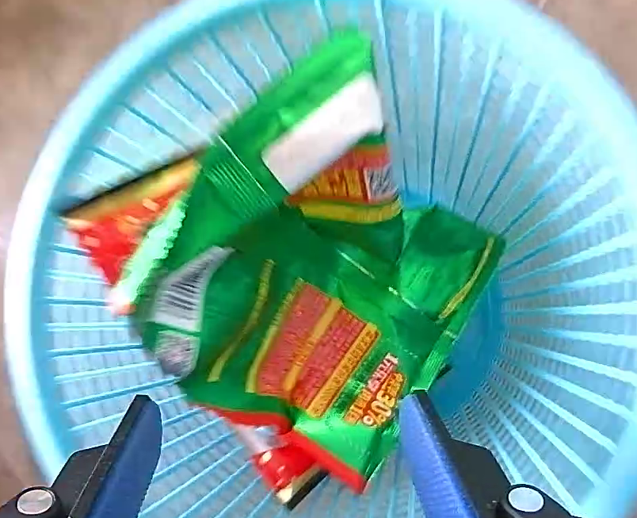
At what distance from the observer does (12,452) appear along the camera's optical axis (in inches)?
16.52

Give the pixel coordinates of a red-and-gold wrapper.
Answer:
[127,232]

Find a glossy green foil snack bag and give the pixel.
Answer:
[318, 305]

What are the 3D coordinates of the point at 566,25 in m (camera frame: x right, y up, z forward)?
(0.211, 0.197, 0.343)

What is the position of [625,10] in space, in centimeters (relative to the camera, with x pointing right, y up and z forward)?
(27.5, 22.2, 33.2)

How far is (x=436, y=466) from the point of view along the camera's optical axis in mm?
91

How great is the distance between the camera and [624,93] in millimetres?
324

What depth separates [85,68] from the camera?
459 mm

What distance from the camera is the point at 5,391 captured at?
0.432 m

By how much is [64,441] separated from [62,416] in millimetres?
11

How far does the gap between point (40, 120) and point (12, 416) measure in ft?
1.068

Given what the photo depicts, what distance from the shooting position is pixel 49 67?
47.7 cm

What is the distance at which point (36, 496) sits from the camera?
0.226 ft

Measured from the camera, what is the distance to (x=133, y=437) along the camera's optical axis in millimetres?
93
